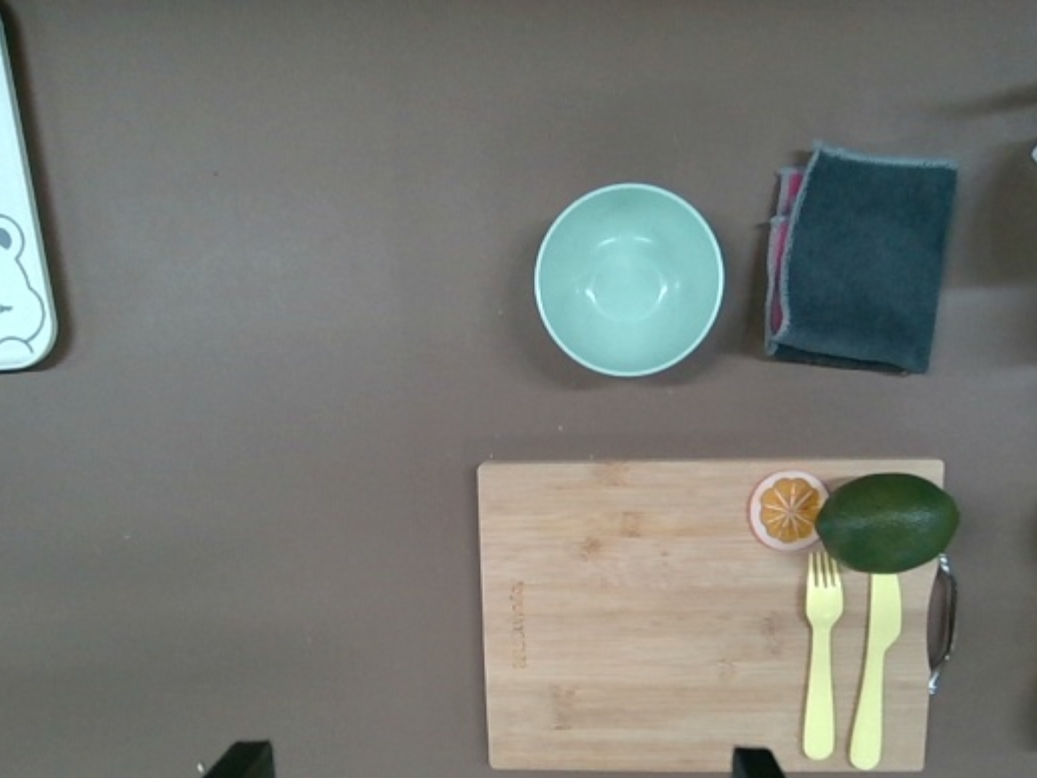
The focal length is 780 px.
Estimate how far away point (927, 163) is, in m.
0.51
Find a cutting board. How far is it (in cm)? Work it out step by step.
Location: (647, 631)
Endpoints: (710, 461), (710, 771)
Span in pixels = 771 − 461 = 310 px
Physical span ≈ 23.8 cm
Depth = focal length × physical span / span in pixels = 780 × 23.8 / 310 = 59.9 cm
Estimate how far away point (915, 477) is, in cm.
50.4
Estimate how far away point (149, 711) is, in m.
0.62
